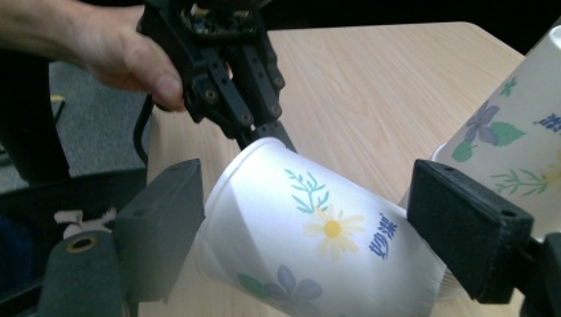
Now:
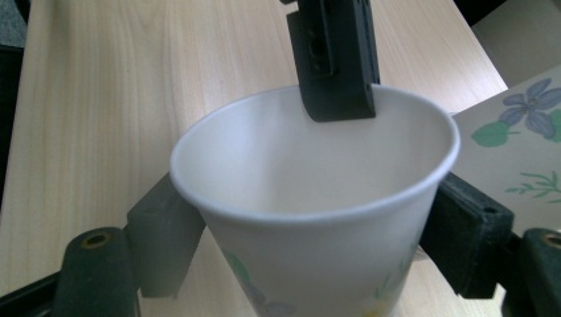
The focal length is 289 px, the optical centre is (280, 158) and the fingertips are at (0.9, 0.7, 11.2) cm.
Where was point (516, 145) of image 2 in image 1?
[479, 156]
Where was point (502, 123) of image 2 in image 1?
[466, 141]
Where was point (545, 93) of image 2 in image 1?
[485, 111]
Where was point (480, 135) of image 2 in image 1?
[457, 154]
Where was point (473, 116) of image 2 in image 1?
[452, 141]
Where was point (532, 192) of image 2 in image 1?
[506, 189]
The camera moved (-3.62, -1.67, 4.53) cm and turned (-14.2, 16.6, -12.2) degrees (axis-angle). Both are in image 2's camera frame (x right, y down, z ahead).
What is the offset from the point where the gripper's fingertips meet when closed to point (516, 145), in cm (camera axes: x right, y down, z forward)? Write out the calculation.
In image 1: (479, 156)
Lens distortion: small
Corrected for the turn = (479, 156) rotated by (14.2, -16.6, 12.2) degrees = (379, 118)
Disparity in x = 379 - 516 = -137 px
Pixels from centre = 379 - 280 = 99 px
Depth = (focal length * move right - pixels from centre * move ahead) / disparity = (289 * (-3.62) - 99 * 4.53) / (-137) = (-1046.18 - 448.47) / (-137) = -1494.65 / (-137) = 10.9 cm
Right of the camera = (x - centre x) * depth / focal length = (516 - 280) * 10.9 / 289 = 8.9 cm
Down from the camera = (y - centre y) * depth / focal length = (145 - 158) * 10.9 / 289 = -0.5 cm
Offset = (right, down, depth) - fingertips = (8.9, -0.5, 10.9) - (0.9, 0.7, 11.2) = (8.0, -1.2, -0.3) cm
Between the fingers? no
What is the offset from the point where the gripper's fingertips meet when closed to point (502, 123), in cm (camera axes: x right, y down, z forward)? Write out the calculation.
In image 1: (466, 141)
Lens distortion: small
Corrected for the turn = (466, 141) rotated by (14.2, -16.6, 12.2) degrees = (374, 102)
Disparity in x = 374 - 502 = -128 px
Pixels from centre = 374 - 280 = 94 px
Depth = (focal length * move right - pixels from centre * move ahead) / disparity = (289 * (-3.62) - 94 * 4.53) / (-128) = (-1046.18 - 425.82) / (-128) = -1472 / (-128) = 11.5 cm
Right of the camera = (x - centre x) * depth / focal length = (502 - 280) * 11.5 / 289 = 8.8 cm
Down from the camera = (y - centre y) * depth / focal length = (123 - 158) * 11.5 / 289 = -1.4 cm
Offset = (right, down, depth) - fingertips = (8.8, -1.4, 11.5) - (0.9, 0.7, 11.2) = (7.9, -2.1, 0.3) cm
Between the fingers? no
